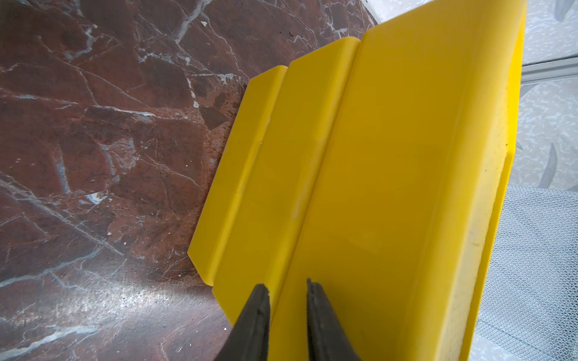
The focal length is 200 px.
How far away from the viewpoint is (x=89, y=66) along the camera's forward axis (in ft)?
0.536

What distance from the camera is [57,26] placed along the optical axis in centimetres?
15.0

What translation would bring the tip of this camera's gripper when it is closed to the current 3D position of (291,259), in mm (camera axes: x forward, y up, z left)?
(26, 5, -2)

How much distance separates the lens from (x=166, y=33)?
192 mm

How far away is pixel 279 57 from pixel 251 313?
285 mm

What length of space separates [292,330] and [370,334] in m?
0.044

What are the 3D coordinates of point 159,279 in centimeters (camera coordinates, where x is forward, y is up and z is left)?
(21.6, -10.0, 13.7)

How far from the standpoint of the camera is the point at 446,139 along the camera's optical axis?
7.6 centimetres

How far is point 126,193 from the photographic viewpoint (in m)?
0.189

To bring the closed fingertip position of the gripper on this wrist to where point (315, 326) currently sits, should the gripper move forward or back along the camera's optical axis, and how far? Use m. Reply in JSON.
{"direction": "back", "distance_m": 0.026}

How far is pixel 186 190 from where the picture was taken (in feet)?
0.731

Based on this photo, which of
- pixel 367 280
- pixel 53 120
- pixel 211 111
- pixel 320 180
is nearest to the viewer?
pixel 367 280

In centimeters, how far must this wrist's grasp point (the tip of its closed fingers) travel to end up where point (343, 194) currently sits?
5.3

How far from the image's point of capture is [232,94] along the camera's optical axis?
241mm

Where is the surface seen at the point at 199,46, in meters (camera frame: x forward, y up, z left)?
(0.212, 0.130, 0.093)

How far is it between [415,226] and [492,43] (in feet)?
0.225

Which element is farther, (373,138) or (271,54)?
(271,54)

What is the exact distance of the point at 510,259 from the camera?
0.522 meters

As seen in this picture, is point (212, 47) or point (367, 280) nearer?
point (367, 280)

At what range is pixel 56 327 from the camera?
0.171m

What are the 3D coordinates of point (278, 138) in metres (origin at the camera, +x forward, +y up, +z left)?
(0.154, 0.029, 0.007)

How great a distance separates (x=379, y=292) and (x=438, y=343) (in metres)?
0.021

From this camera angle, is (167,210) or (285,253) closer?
(285,253)

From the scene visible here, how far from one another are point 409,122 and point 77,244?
0.847 ft

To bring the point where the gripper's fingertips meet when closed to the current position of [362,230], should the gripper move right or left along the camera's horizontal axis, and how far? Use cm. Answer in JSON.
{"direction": "right", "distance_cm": 3.4}

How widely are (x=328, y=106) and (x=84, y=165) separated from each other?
20.2cm

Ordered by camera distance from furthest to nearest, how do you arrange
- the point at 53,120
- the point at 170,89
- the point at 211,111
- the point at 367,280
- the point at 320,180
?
the point at 211,111
the point at 170,89
the point at 53,120
the point at 320,180
the point at 367,280
